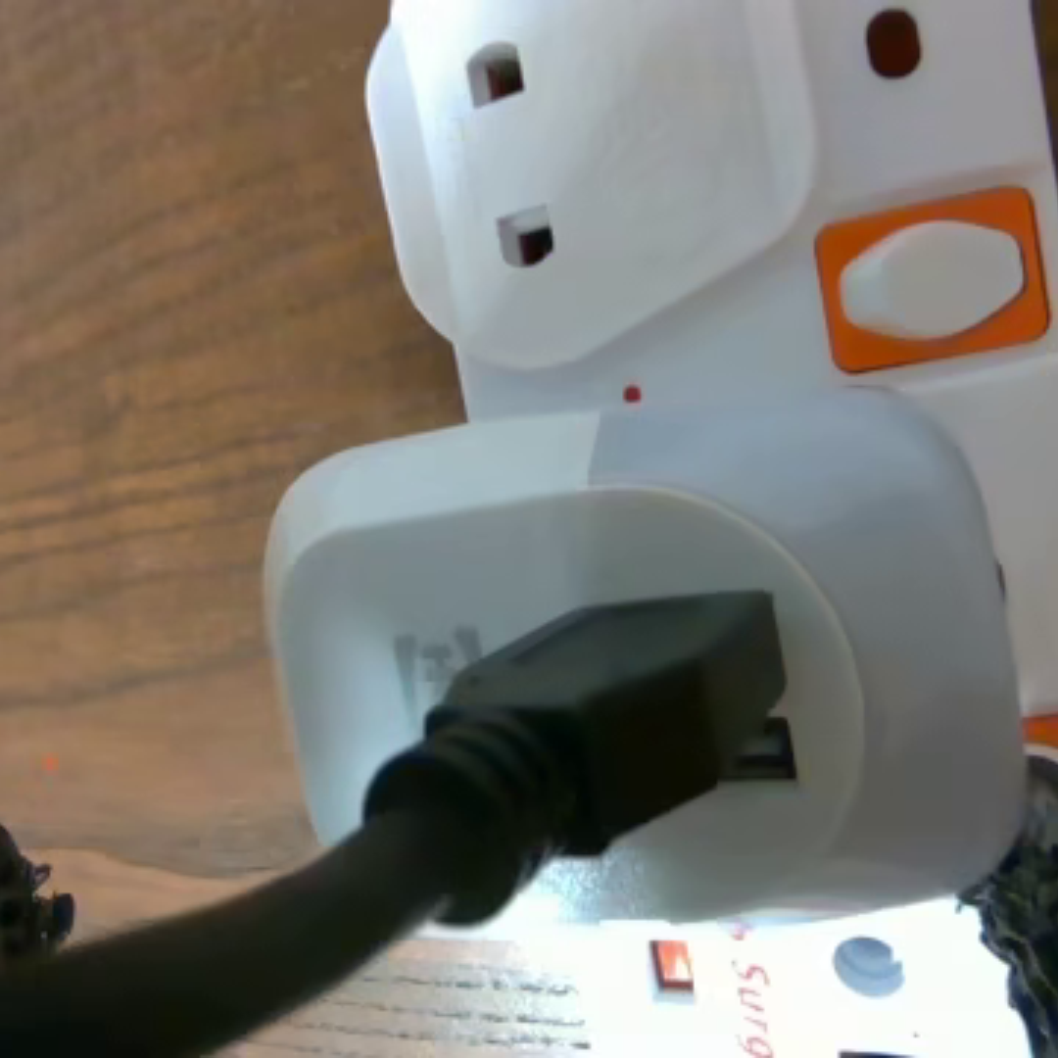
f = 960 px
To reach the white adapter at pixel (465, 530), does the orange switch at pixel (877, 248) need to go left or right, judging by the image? left
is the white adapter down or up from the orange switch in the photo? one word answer down
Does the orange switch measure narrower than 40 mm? yes
